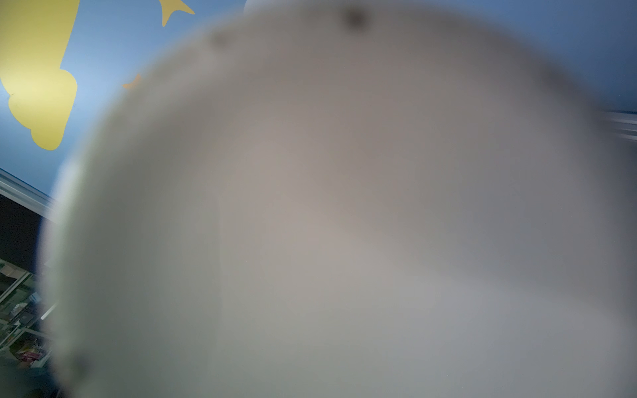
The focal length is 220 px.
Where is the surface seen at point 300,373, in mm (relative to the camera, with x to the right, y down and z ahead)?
(-5, 42, 52)

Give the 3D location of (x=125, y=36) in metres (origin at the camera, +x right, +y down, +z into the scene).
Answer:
(-0.447, -0.310, 0.512)

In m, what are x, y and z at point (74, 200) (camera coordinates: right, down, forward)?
(-0.088, 0.007, 0.079)

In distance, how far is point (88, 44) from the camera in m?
0.50

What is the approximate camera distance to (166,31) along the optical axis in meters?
0.53

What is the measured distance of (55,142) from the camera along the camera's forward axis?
21.73 inches

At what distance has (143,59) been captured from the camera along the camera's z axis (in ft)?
1.75

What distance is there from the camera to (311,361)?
63 mm

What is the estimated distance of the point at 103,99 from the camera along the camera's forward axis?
0.54 m

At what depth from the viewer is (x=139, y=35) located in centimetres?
51.7

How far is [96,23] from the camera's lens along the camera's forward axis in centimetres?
49.2

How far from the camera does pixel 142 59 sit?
0.53 m

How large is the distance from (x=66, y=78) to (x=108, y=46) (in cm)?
11.9

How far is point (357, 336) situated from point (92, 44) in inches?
30.00
